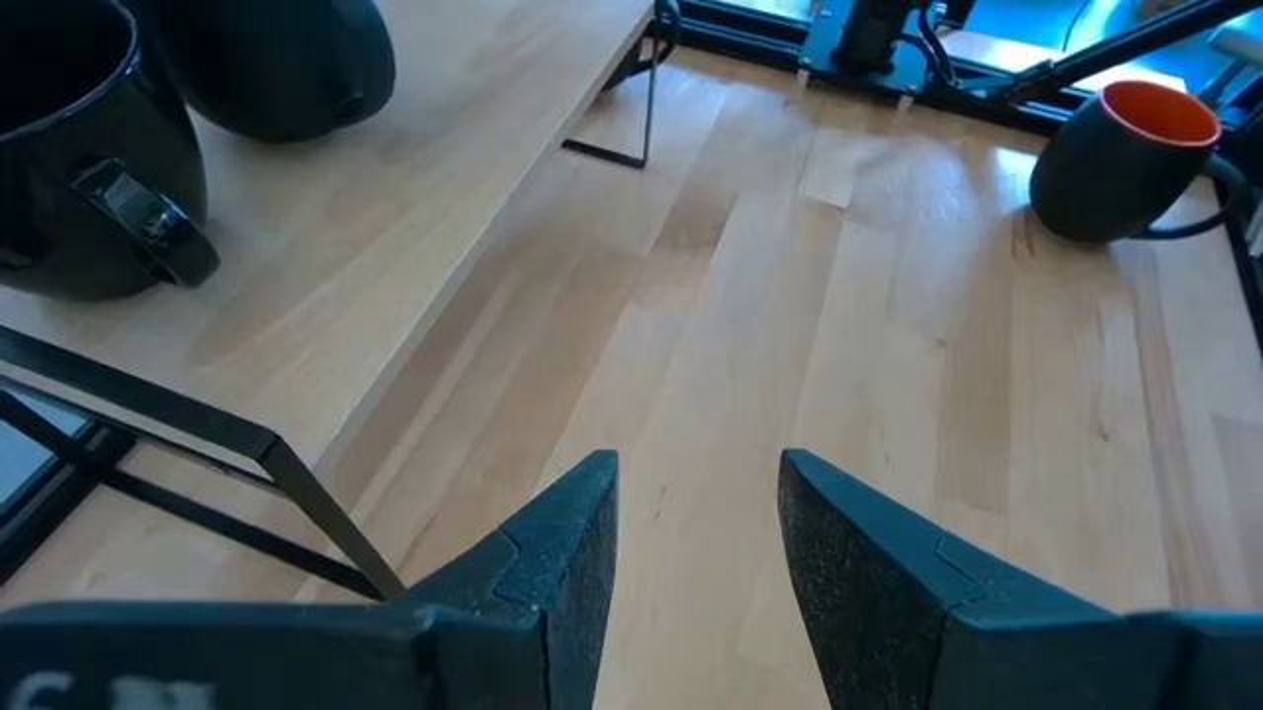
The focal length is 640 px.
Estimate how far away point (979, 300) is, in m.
0.505
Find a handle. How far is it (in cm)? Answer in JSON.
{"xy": [154, 223], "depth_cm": 22.5}
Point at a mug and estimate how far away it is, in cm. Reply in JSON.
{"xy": [1129, 150], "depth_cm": 47.1}
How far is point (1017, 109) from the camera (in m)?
0.634
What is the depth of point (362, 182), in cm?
32.1
